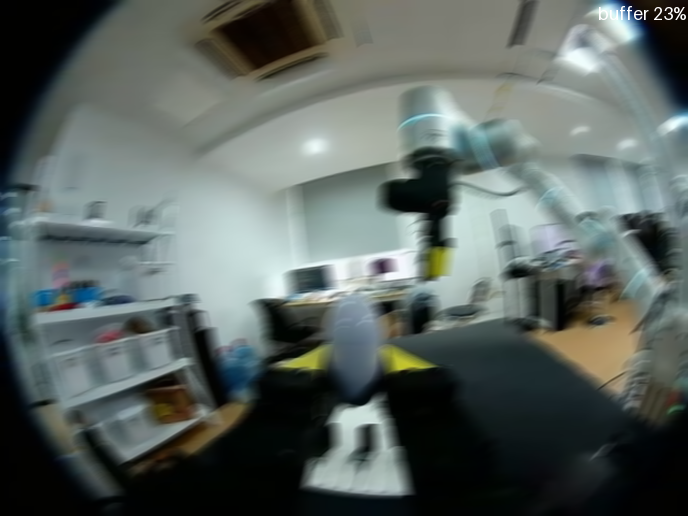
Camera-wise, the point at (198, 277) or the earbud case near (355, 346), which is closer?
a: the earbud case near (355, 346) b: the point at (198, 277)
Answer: a
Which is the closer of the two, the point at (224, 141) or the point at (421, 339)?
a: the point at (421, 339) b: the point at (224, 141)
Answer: a
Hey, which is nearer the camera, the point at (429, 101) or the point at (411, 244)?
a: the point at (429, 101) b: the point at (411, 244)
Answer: a
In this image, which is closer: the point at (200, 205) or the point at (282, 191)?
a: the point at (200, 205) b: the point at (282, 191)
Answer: a
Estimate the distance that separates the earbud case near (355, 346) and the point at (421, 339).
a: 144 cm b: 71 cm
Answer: b
